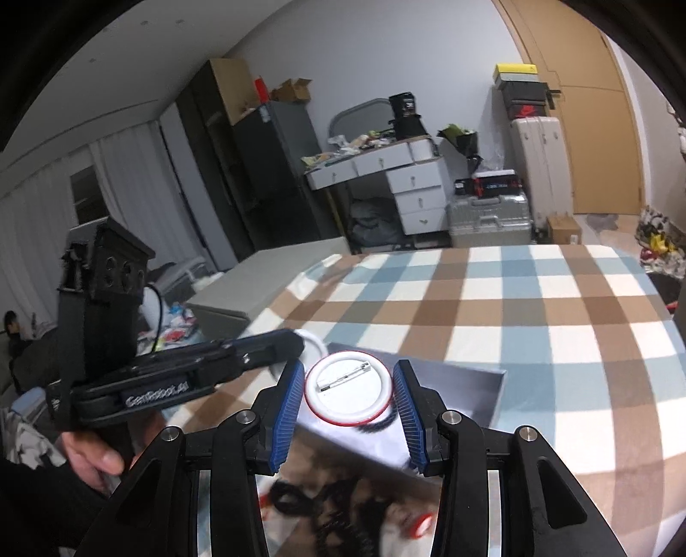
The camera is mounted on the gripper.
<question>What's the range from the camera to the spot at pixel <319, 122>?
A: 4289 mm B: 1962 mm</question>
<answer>B</answer>
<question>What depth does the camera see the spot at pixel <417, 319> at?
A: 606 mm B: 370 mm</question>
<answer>B</answer>
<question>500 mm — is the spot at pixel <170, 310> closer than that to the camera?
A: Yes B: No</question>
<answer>B</answer>
